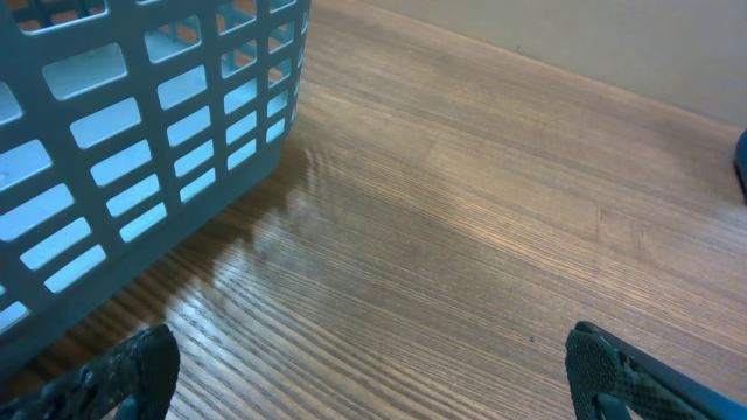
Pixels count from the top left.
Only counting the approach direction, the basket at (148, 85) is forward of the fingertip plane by 3.5 in.
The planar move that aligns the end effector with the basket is 3.6 in to the left and 2.0 in up.
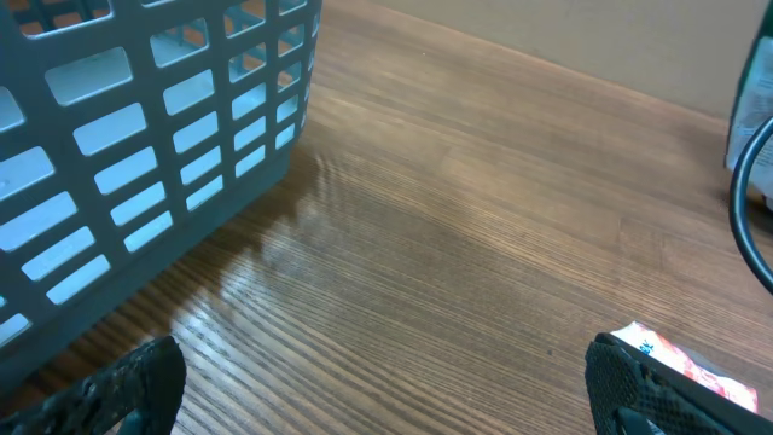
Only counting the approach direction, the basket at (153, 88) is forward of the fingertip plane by 3.5 in.
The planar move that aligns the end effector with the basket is 3.6 in to the left and 2.0 in up.
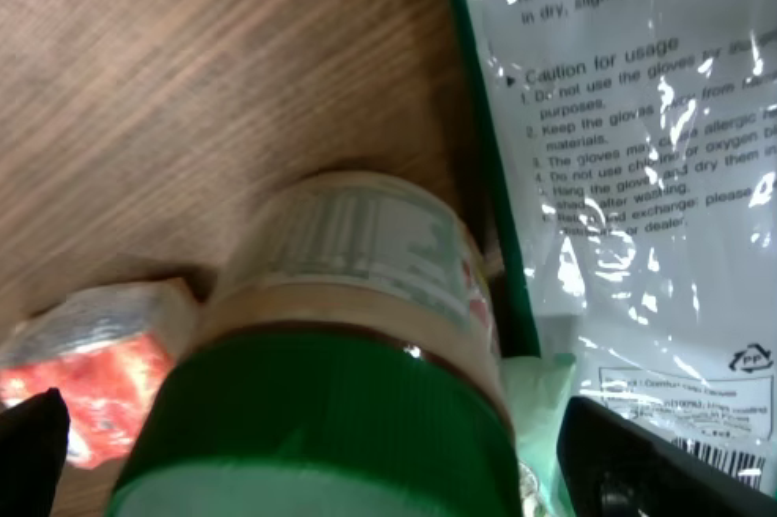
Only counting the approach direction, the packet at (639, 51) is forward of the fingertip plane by 1.0 in.
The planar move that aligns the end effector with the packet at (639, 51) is 2.3 in to the right and 2.5 in up.
